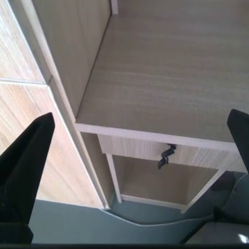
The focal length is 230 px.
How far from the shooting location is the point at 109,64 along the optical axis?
0.436m

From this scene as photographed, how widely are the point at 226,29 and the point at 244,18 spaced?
0.062 metres

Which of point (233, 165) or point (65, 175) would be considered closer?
point (233, 165)

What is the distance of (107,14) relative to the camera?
0.495 metres

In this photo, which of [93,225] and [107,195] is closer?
[107,195]

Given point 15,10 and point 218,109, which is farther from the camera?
point 218,109

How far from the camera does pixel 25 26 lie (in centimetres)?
21.6

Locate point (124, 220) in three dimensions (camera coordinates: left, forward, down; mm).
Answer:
(2, 880, 377)

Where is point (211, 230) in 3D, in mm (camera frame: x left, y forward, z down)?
(-326, 855, 400)

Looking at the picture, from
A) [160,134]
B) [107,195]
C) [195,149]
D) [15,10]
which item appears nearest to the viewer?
[15,10]

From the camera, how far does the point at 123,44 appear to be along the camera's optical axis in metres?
0.466

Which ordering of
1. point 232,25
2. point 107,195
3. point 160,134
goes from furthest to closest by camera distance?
point 107,195 → point 232,25 → point 160,134

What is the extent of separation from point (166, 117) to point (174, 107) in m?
0.026

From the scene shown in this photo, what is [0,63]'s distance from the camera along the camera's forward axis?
25.3 centimetres

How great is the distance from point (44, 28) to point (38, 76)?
0.056 meters

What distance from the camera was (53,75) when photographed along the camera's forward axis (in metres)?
0.282

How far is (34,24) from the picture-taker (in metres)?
0.222

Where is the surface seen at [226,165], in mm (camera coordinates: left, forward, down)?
(-194, 437, 79)

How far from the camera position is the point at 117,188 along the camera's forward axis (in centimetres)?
73.2

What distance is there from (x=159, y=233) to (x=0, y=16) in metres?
0.864

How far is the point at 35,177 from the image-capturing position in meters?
0.103

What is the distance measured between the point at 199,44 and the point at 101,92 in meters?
0.228

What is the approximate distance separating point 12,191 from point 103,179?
572 millimetres
